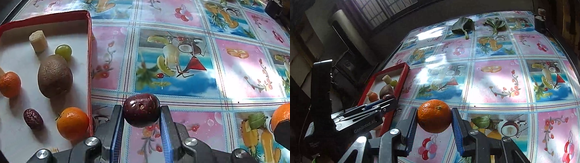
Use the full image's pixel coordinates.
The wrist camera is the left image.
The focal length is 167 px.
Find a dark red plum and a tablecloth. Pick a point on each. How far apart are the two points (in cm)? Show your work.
Dark red plum: pixel (141, 110), depth ≈ 10.9 cm
Tablecloth: pixel (197, 52), depth ≈ 27.0 cm
Offset in the image plane ≈ 10.9 cm
Depth offset = 27.0 − 10.9 = 16.1 cm
Total distance = √(offset in the image plane² + depth offset²) = √(10.9² + 16.1²) = 19.4 cm
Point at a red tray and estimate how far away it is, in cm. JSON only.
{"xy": [89, 57], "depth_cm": 21.8}
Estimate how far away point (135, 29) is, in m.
0.291
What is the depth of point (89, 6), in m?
0.331
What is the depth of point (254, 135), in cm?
18.6
